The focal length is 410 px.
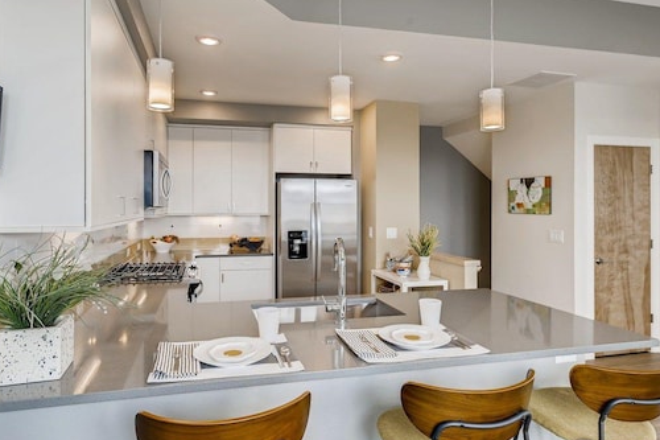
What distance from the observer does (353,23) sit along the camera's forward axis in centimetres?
251

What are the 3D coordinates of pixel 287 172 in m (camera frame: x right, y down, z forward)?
(-0.49, -0.54, 4.55)

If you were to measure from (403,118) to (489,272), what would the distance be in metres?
2.95

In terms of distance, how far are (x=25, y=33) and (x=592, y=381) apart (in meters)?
2.31

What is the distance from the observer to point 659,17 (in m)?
3.24

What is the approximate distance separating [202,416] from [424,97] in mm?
3693

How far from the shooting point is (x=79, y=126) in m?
1.44

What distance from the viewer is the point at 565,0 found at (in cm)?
297

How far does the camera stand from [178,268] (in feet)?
10.4

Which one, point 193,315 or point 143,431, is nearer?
point 143,431

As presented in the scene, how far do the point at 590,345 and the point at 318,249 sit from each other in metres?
2.98

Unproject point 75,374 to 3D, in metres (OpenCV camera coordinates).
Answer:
(-0.78, 0.47, 1.22)

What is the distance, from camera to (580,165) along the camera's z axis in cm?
384

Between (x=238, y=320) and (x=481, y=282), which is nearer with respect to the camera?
(x=238, y=320)

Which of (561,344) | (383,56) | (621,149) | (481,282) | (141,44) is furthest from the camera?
(481,282)

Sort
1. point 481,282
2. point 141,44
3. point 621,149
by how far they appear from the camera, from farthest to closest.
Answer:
point 481,282
point 621,149
point 141,44

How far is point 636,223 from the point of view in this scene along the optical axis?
4.13 metres

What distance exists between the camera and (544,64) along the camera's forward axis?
10.8ft

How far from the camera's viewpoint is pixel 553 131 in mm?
4038

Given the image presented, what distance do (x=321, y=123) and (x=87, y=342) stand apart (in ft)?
11.7

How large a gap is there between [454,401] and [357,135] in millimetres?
3914

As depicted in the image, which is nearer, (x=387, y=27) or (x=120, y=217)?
(x=120, y=217)

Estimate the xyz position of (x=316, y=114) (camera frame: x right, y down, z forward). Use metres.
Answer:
(-0.17, -1.20, 4.62)
